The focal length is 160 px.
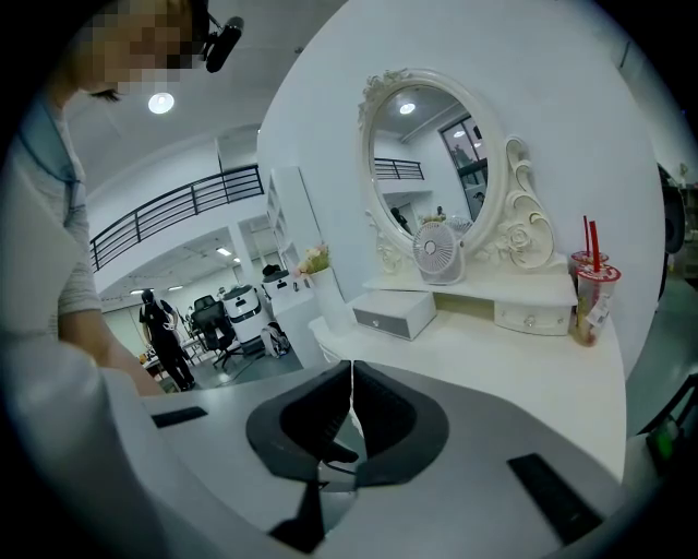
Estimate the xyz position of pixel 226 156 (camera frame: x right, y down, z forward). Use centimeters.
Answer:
(-302.5, -294.6, 280.3)

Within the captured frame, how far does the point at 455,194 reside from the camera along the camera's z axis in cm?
42.4

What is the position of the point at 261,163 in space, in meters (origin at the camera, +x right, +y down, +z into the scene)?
(-1.831, -2.331, 2.636)

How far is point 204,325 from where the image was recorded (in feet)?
6.114

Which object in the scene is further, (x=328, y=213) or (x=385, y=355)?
(x=328, y=213)

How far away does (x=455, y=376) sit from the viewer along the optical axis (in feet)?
0.841

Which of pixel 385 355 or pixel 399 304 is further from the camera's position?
pixel 399 304

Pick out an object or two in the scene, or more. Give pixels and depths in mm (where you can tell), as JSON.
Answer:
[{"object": "oval mirror", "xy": [431, 154]}, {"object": "round white desk fan", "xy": [438, 252], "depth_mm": 425}, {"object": "small white drawer", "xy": [531, 318]}]

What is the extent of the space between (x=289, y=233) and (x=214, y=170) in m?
3.627

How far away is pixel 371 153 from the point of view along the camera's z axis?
1.940 ft

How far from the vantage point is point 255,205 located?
3008mm

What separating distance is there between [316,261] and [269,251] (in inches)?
161.26

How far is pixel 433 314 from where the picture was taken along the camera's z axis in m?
0.459

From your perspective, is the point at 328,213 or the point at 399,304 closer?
the point at 399,304

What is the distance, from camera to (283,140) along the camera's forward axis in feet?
4.438

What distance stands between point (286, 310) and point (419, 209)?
1191mm

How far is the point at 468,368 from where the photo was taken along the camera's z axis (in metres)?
0.257

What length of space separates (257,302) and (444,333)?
2747 millimetres
